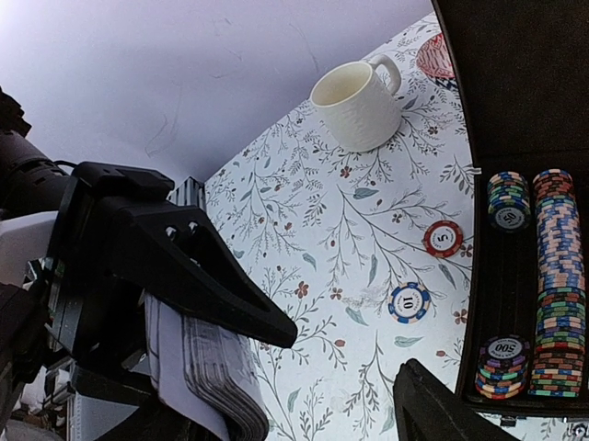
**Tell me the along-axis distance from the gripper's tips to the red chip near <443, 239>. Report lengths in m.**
0.184 m

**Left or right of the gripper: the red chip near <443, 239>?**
right

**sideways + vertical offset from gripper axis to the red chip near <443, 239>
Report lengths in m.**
right by 0.142 m and down by 0.050 m

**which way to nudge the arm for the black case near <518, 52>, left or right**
right

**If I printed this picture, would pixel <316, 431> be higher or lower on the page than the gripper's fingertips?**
lower

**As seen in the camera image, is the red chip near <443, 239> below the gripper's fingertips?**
no

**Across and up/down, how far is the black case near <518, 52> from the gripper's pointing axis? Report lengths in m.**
right by 0.188 m and up by 0.133 m

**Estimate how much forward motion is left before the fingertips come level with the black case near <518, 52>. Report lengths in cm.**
17.3 cm

